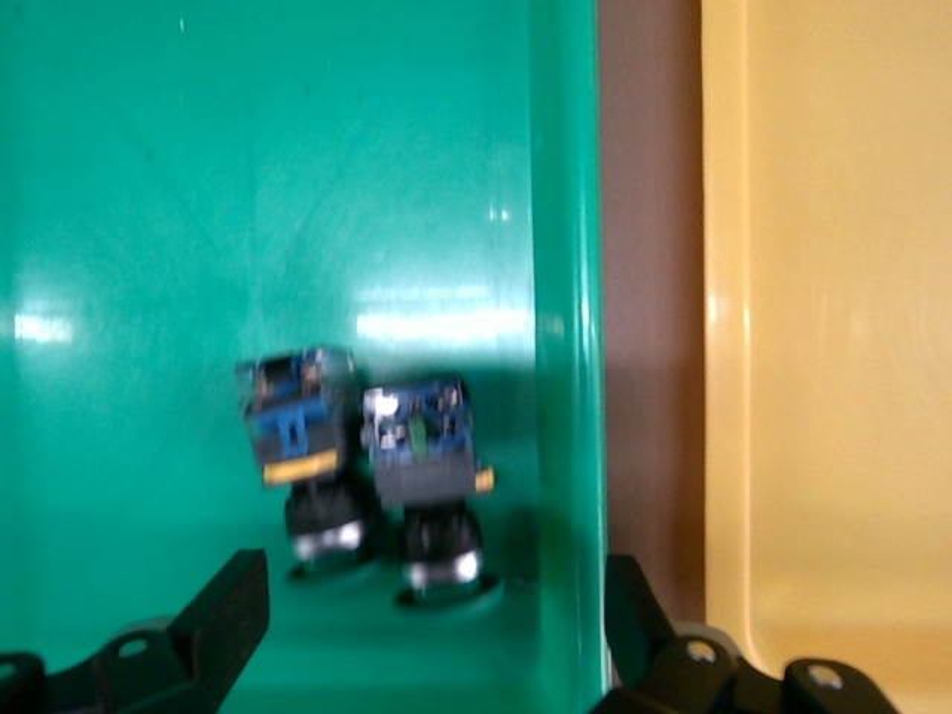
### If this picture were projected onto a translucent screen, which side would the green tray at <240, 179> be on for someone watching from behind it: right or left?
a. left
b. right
b

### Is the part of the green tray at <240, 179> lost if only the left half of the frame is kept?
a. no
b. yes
a

